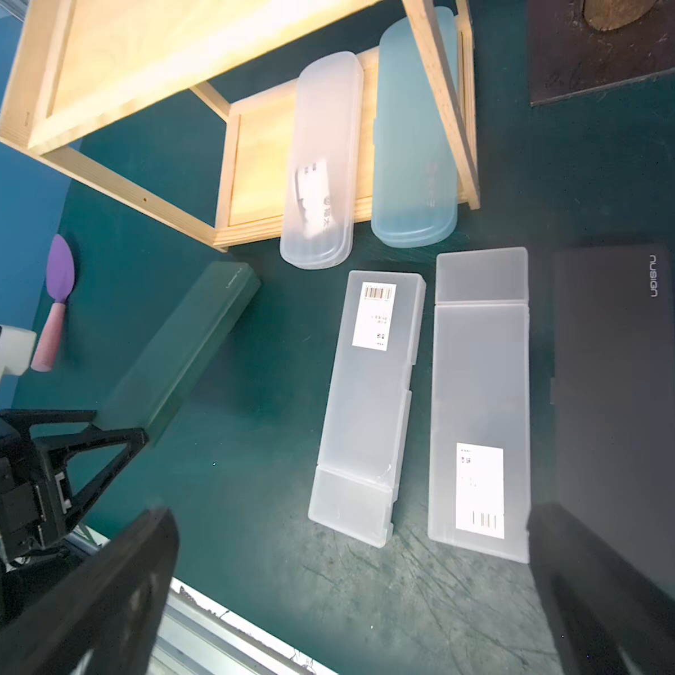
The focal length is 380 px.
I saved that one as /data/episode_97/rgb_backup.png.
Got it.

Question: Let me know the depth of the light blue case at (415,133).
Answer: 34.2 cm

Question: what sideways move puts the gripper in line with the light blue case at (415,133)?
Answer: 6.3 cm to the right

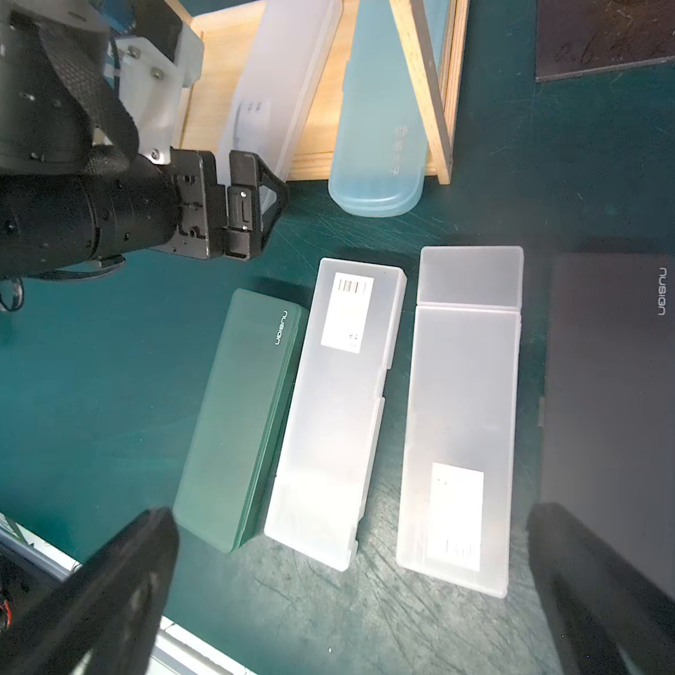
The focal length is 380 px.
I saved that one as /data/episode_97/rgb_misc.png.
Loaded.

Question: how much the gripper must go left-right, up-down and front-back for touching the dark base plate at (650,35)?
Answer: 22.0 cm to the right, 14.0 cm up, 26.9 cm forward

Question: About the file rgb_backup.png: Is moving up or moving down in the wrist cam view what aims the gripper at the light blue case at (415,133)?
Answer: up

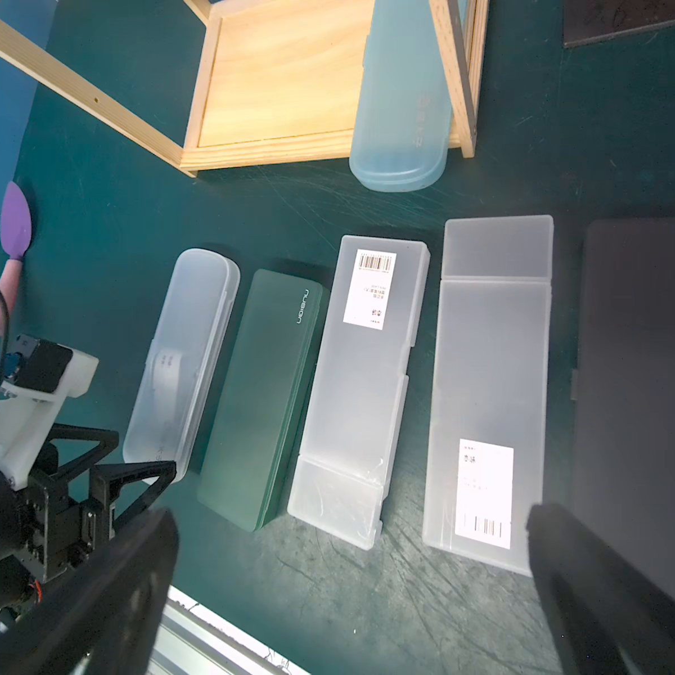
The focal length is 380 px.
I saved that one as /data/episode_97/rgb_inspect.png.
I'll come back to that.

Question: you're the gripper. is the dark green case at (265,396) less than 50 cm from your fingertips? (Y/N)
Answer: Y

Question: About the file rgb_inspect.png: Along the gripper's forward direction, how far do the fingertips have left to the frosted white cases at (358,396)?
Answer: 17.4 cm

